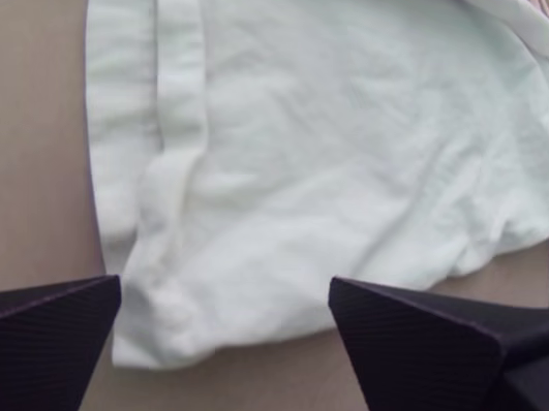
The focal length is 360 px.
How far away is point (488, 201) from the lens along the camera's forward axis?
0.656 feet

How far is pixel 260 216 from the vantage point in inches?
5.83

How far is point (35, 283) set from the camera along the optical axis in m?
0.114

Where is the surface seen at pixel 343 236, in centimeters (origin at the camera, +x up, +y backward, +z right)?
(-1.4, -15.8, 3.1)

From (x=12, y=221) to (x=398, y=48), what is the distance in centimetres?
20.2

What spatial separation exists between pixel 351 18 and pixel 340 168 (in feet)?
0.260

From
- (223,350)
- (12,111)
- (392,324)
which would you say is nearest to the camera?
(392,324)

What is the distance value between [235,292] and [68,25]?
0.131 m

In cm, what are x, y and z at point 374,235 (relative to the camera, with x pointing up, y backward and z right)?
(-1.4, -16.3, 4.7)

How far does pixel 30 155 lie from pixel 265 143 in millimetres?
96

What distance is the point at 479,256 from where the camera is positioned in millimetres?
189

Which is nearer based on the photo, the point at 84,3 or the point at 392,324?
the point at 392,324

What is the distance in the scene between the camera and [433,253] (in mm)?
173

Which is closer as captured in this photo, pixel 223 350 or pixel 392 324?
pixel 392 324

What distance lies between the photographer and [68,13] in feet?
0.377

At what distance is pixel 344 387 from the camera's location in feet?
0.554

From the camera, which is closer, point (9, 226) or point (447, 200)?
point (9, 226)

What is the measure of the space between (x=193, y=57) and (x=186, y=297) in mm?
96

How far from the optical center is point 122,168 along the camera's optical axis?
12.6cm

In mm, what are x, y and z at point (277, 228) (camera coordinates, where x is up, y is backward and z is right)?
(-10, -151, 1)

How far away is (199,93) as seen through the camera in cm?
13.5

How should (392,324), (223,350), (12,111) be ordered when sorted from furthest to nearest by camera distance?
(223,350)
(12,111)
(392,324)

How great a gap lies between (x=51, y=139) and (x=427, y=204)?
0.180 meters
